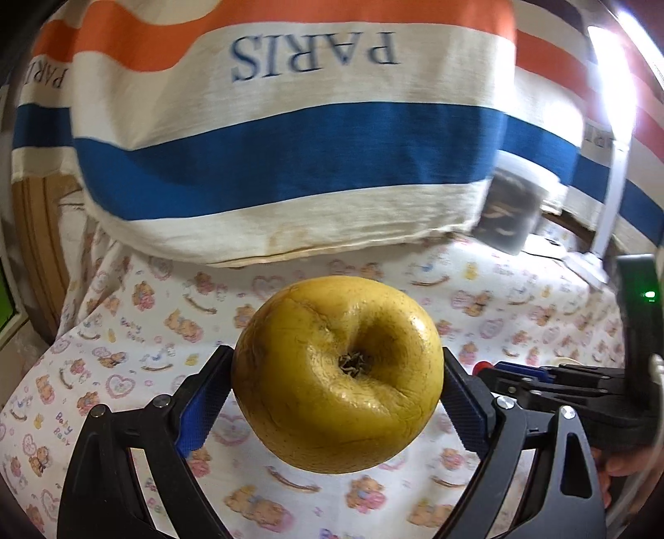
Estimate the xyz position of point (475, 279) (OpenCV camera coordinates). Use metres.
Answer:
(0.150, 0.002, 0.233)

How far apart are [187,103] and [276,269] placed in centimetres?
17.0

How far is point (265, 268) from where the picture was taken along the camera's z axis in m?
0.244

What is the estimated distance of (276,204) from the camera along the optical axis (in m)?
0.171

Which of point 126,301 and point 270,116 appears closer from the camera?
point 270,116

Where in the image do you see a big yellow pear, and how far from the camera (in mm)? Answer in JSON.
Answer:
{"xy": [337, 386], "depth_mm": 74}

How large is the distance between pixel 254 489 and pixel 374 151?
0.256 metres

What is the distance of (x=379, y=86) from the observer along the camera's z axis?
0.141 meters

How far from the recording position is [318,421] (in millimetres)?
69

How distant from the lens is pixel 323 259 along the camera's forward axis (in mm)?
238

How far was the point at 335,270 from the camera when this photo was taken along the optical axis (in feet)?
0.796

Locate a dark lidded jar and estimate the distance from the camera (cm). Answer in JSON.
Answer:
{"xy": [513, 212], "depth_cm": 21.7}

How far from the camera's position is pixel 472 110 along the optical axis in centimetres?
14.2

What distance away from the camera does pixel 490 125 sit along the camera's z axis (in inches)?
5.72

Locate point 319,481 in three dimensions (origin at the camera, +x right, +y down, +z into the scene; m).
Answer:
(-0.008, 0.152, 0.144)

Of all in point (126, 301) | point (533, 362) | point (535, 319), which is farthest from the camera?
point (533, 362)

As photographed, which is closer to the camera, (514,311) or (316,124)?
(316,124)

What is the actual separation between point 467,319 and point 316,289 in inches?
9.30

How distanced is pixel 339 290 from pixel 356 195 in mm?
103
